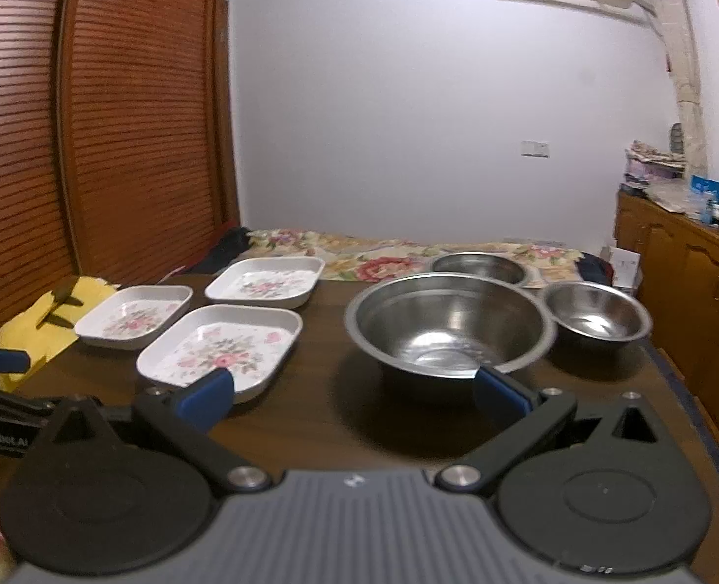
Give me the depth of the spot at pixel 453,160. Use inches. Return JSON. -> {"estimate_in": 76.6}
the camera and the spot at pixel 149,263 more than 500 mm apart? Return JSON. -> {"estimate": true}
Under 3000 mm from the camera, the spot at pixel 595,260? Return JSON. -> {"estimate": true}
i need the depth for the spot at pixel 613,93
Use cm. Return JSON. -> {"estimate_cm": 151.5}
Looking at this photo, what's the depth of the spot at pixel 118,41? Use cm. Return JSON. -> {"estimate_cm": 68.3}
